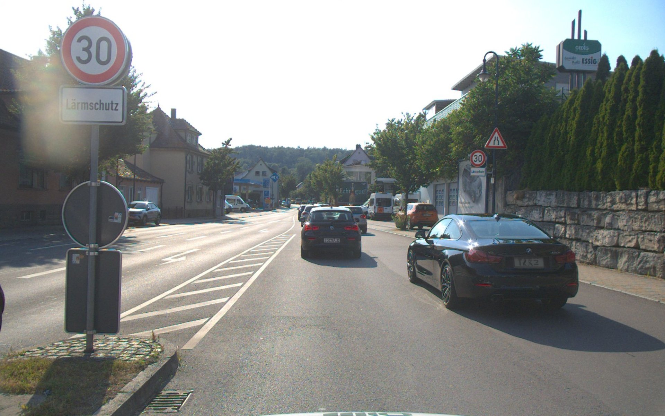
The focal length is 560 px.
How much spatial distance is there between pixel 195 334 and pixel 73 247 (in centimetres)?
1526

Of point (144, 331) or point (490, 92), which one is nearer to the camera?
point (144, 331)

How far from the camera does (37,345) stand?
619 centimetres

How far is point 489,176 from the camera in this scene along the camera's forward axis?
74.2 ft

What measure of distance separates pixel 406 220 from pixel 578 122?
720 inches

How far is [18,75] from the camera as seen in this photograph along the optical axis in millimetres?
26095

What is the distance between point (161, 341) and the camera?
225 inches

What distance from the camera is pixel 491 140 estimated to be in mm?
20701

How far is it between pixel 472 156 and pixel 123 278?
1385 centimetres

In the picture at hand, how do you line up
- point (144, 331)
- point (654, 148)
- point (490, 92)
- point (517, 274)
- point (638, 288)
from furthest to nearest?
point (490, 92) > point (654, 148) > point (638, 288) > point (517, 274) > point (144, 331)

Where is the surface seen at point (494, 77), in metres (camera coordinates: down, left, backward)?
(-4.80, -6.16, -22.07)

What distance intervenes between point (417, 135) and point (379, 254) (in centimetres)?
1615

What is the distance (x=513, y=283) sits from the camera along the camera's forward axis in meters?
7.39

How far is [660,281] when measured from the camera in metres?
11.3

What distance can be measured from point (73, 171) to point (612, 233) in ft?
85.1

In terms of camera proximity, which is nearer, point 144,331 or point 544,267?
point 144,331

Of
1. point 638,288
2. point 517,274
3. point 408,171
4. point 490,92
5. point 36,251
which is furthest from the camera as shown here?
point 408,171

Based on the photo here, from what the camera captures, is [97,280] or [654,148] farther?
[654,148]

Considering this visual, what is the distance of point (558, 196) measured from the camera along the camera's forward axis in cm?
1715

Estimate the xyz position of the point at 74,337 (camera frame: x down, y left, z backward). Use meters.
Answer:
(1.49, 3.10, -6.59)

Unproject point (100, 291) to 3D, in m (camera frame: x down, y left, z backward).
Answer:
(1.48, 4.28, -10.08)

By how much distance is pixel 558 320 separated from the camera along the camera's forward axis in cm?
761

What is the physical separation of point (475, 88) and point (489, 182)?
3632mm
